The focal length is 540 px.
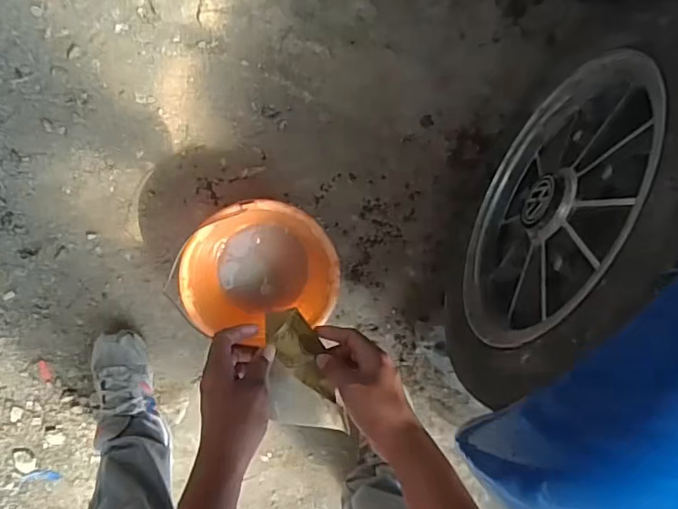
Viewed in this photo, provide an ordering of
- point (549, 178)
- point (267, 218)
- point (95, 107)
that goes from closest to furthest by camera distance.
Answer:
1. point (549, 178)
2. point (267, 218)
3. point (95, 107)

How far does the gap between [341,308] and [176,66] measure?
530mm

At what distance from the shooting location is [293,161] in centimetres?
98.0

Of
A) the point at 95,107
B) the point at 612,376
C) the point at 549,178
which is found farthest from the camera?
the point at 95,107

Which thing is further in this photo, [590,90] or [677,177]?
[590,90]

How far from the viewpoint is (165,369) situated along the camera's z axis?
982 millimetres

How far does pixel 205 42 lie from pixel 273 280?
1.433 feet

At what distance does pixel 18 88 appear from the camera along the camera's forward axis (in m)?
0.912

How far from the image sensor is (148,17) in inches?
35.87

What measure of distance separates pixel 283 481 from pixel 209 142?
0.661 meters

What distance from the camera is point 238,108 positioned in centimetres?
96.0

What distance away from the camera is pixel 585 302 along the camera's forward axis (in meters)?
0.579

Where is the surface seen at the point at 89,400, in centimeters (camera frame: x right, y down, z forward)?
(-46.9, 27.4, 98.0)

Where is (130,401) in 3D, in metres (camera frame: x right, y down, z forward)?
(-0.353, 0.248, 0.888)

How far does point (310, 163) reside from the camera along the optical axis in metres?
0.981

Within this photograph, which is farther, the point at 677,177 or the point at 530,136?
the point at 530,136

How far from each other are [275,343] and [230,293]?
0.406 m

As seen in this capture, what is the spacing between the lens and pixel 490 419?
65.4 centimetres

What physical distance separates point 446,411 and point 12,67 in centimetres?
102.2

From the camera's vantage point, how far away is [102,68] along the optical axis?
0.924 metres

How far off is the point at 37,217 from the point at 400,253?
2.197 feet

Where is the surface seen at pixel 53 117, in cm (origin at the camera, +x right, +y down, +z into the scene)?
(-51.2, -24.4, 92.5)

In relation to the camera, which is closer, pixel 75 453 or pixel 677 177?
pixel 677 177
